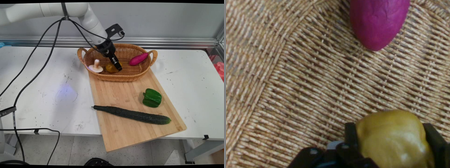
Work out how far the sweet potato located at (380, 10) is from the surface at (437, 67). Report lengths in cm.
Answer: 8
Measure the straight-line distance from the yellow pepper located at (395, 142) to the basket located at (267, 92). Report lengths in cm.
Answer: 12
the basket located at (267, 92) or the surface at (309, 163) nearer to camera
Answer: surface at (309, 163)
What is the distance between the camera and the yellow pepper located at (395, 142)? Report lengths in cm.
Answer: 15
